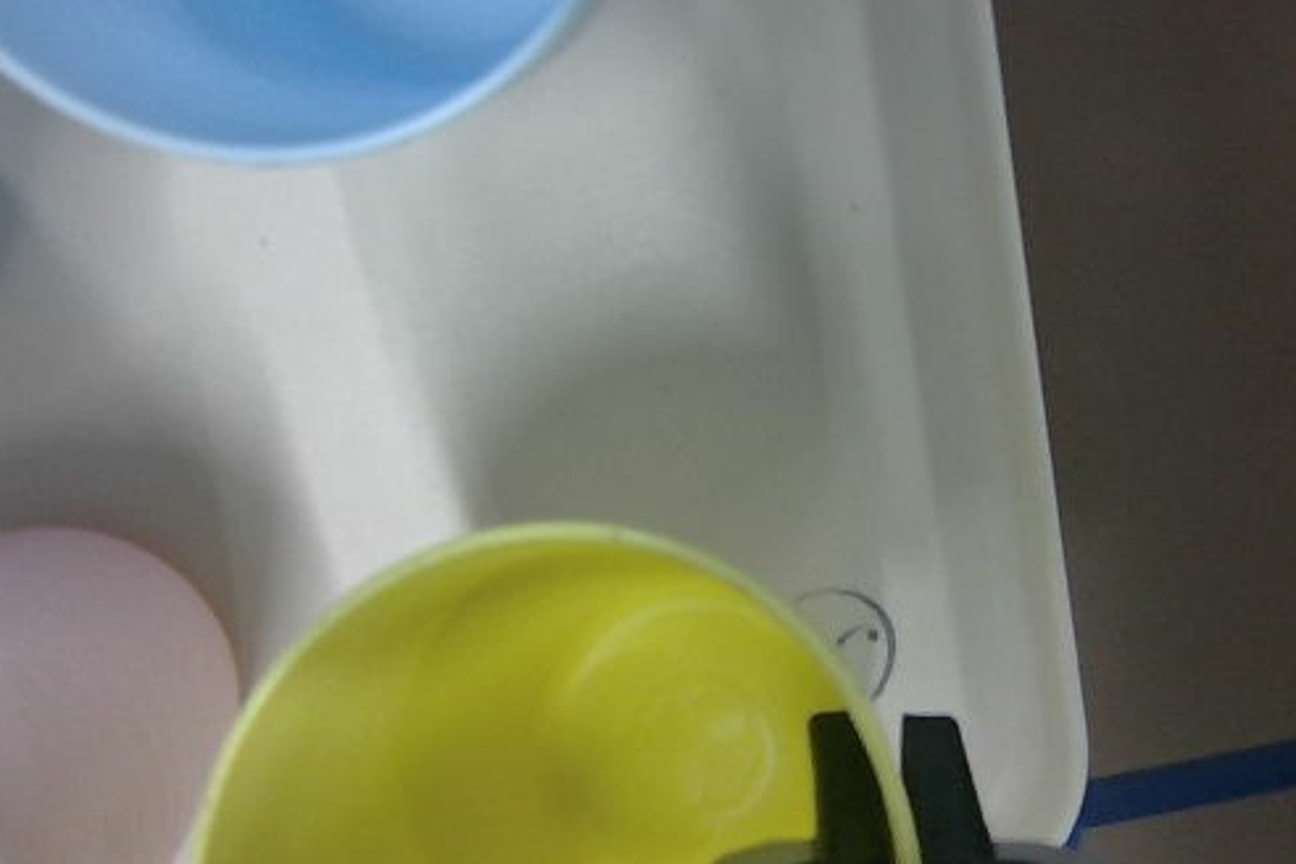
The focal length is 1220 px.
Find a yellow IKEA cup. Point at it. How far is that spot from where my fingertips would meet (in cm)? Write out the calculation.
Where the fingertips would meet: at (884, 790), depth ≈ 16.0 cm
Yellow IKEA cup: at (551, 715), depth ≈ 19.8 cm
Forward = object depth - fingertip depth = 19.8 - 16.0 = 3.8 cm
Right of the fingertips ≈ -5.1 cm
Down from the fingertips ≈ 0.1 cm
Total distance = √(forward² + right² + down²) = √(3.8² + (-5.1)² + 0.1²) = 6.4 cm
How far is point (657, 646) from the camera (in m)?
0.20
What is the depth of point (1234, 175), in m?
0.21
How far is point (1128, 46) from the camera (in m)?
0.20
